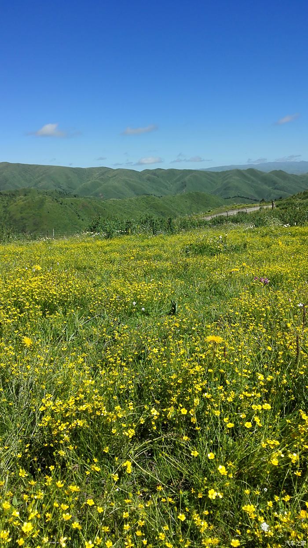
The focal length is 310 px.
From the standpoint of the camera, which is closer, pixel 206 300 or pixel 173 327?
pixel 173 327

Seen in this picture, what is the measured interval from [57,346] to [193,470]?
267cm

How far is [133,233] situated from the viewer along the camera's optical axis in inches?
752

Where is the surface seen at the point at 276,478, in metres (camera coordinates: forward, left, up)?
(2.46, -0.98, -1.64)

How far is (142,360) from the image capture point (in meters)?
4.07

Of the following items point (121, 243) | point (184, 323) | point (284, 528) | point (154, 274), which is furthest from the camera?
point (121, 243)

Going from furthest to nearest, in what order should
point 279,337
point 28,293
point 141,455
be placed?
point 28,293 > point 279,337 > point 141,455

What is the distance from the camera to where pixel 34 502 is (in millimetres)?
2299

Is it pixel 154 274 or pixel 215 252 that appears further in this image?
pixel 215 252

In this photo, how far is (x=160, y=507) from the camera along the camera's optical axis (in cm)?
234

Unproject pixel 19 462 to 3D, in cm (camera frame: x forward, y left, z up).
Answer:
(275, 121, -169)

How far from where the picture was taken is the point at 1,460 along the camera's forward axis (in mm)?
2617

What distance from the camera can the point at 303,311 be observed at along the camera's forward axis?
16.1 feet

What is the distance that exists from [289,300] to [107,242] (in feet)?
36.3

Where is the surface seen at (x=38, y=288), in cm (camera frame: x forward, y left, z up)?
(646, 244, -30)

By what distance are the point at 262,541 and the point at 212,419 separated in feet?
3.21

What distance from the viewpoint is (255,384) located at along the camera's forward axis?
338 centimetres

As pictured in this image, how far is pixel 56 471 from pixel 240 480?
1.54 meters

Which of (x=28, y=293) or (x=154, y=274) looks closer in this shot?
(x=28, y=293)

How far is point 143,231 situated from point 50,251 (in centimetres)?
754

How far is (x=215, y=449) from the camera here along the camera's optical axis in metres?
2.65

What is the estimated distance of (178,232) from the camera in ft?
64.8

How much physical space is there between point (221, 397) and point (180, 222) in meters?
21.4
